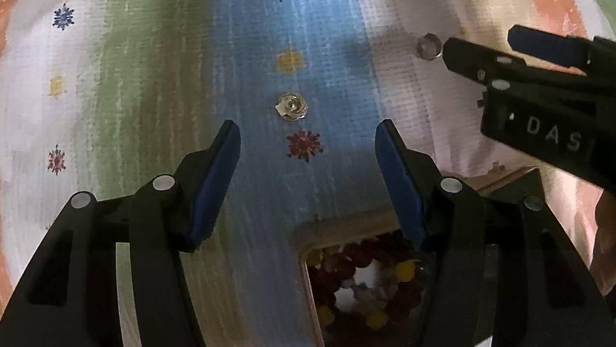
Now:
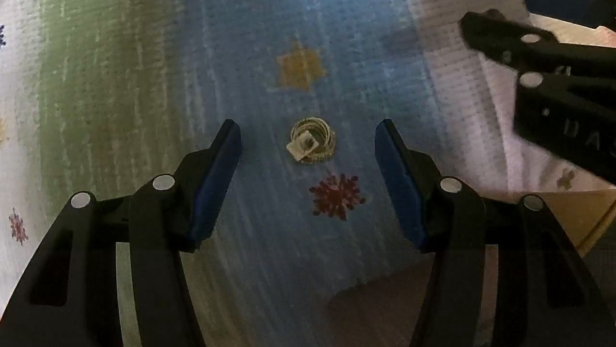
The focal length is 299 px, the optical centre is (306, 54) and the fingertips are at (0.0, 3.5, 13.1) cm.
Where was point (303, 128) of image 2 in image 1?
[287, 97]
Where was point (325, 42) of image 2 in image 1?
[307, 47]
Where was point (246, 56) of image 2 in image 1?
[256, 51]
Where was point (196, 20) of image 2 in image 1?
[225, 25]
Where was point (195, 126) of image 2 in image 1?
[217, 89]
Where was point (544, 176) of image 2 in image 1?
[473, 163]
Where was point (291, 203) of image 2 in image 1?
[273, 145]
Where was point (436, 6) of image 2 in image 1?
[386, 29]
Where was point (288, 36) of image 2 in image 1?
[284, 41]
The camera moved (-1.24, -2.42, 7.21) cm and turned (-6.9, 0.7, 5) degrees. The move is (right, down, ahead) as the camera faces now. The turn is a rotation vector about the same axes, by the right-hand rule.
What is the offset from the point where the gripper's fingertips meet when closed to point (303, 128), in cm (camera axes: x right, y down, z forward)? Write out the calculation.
Match in image 1: (287, 97)
Lens distortion: small
With the camera's turn undone = (287, 97) rotated by (6.9, -0.7, -5) degrees = (286, 62)
Parallax in y = 62 − 128 = -66 px
Pixels from centre = 62 − 54 = 8 px
Depth = (focal length × move down − pixels from centre × move ahead) ÷ parallax = (299 × (-2.42) − 8 × 7.21) ÷ (-66) = (-723.58 − 57.68) ÷ (-66) = -781.26 ÷ (-66) = 11.8 cm
Right of the camera = (x − centre x) × depth ÷ focal length = (303 − 306) × 11.8 ÷ 299 = -0.1 cm
Down from the camera = (y − centre y) × depth ÷ focal length = (128 − 54) × 11.8 ÷ 299 = 2.9 cm
Offset = (right, down, depth) − fingertips = (-0.1, 2.9, 11.8) − (0.0, 3.5, 13.1) = (-0.1, -0.6, -1.3) cm
Between the fingers? yes
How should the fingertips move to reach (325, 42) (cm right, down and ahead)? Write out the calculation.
Match in image 1: (307, 47)
Lens distortion: small
With the camera's turn undone = (307, 47) rotated by (6.9, -0.7, -5) degrees = (301, 11)
Parallax in y = 11 − 42 = -31 px
Pixels from centre = 11 − 54 = -43 px
Depth = (focal length × move down − pixels from centre × move ahead) ÷ parallax = (299 × (-2.42) − (-43) × 7.21) ÷ (-31) = (-723.58 − (-310.03)) ÷ (-31) = -413.55 ÷ (-31) = 13.3 cm
Right of the camera = (x − centre x) × depth ÷ focal length = (325 − 306) × 13.3 ÷ 299 = 0.8 cm
Down from the camera = (y − centre y) × depth ÷ focal length = (42 − 54) × 13.3 ÷ 299 = -0.5 cm
Offset = (right, down, depth) − fingertips = (0.8, -0.5, 13.3) − (0.0, 3.5, 13.1) = (0.8, -4.0, 0.2) cm
Between the fingers? no
